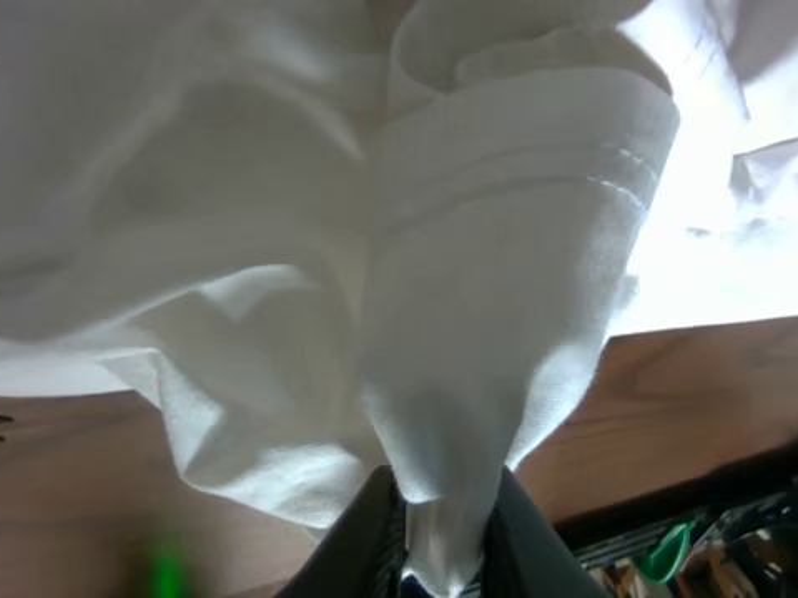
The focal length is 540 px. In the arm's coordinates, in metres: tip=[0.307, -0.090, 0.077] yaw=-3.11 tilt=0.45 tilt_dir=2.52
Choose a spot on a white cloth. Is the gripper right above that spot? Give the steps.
White cloth: pixel (273, 218)
Where the gripper would land: (323, 235)
Gap right in the image ≈ -0.013 m
Gap up in the image ≈ 0.007 m
Image right, in the arm's axes = (cos(yaw), sin(yaw)) = (cos(-3.11), sin(-3.11)) = (-1.000, -0.032)
Image up, in the arm's axes = (-sin(yaw), cos(yaw)) = (0.032, -1.000)
Move = gap right × image right + gap up × image up = -0.013 × (-1.000, -0.032) + 0.007 × (0.032, -1.000) = (0.013, -0.007) m
New position = tip + move = (0.307, -0.090) + (0.013, -0.007) = (0.320, -0.097) m
Length of the move = √(0.013² + (-0.007)²) = 0.015 m
Lined up (within 0.02 m)? 0.015 < 0.02, so yes
